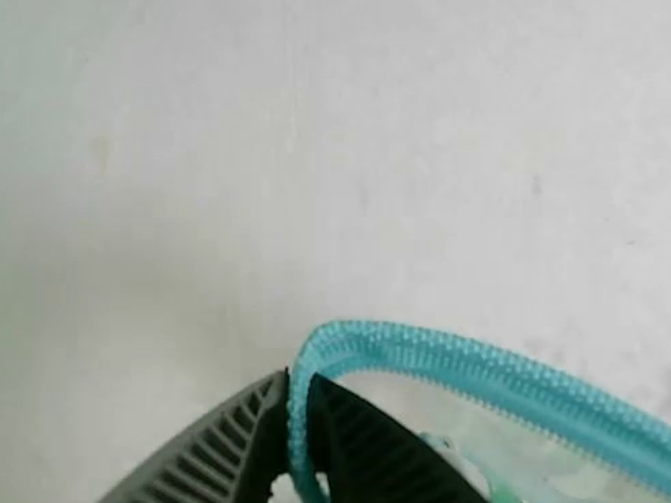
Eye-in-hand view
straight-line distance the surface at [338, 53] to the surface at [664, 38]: 6.2 inches.
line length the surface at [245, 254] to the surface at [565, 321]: 6.1 inches.
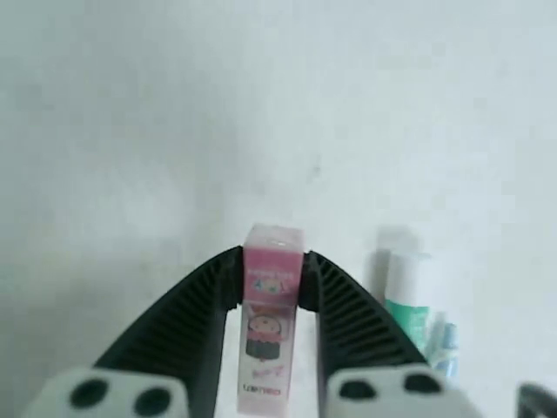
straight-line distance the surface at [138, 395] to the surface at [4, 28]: 6.5 inches.
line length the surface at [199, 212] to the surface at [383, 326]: 4.2 inches.
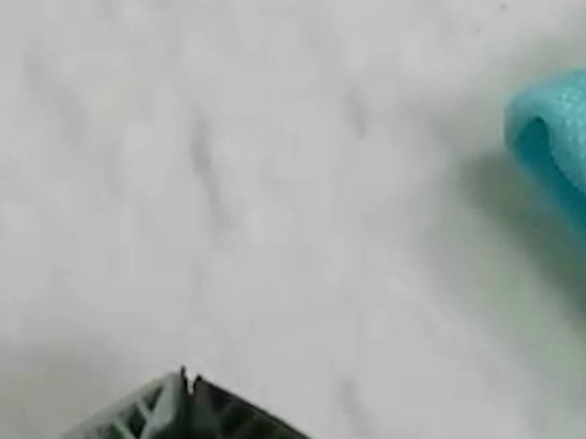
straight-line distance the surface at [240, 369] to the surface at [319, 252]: 1.0 inches.
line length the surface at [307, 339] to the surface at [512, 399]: 1.4 inches.
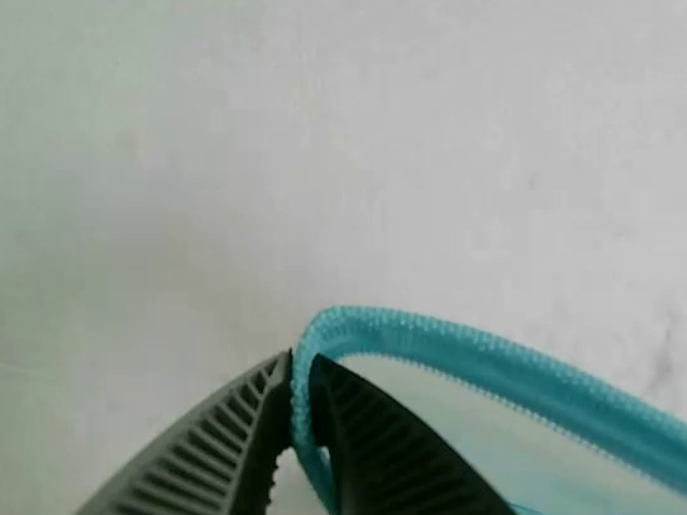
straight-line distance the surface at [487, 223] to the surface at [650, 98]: 4.0 inches.
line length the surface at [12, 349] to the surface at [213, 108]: 6.3 inches.
